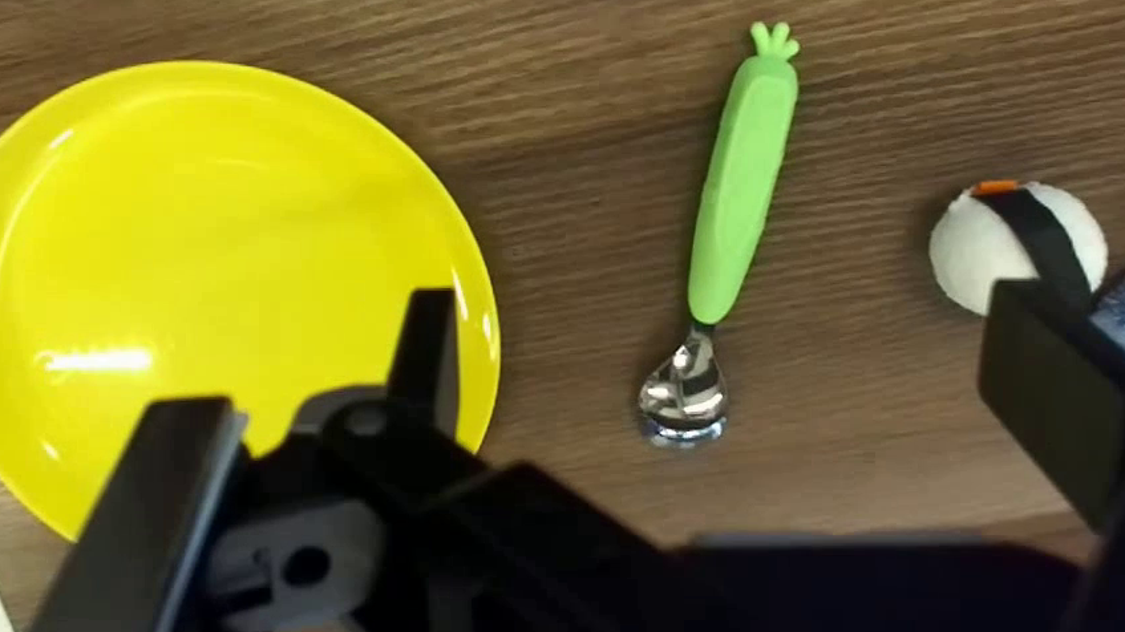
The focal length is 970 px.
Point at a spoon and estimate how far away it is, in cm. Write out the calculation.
Position in the image: (743, 187)
Edge pixels: (674, 443), (767, 24)
Size in the image = √((767 - 674)² + (443 - 24)²) = 429 px
Physical size ≈ 14.5 cm
Depth = focal length · physical size / size in the image = 970 · 14.5 / 429 = 32.8 cm
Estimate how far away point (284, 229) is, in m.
0.330
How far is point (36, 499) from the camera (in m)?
0.344
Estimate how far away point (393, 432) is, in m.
0.112
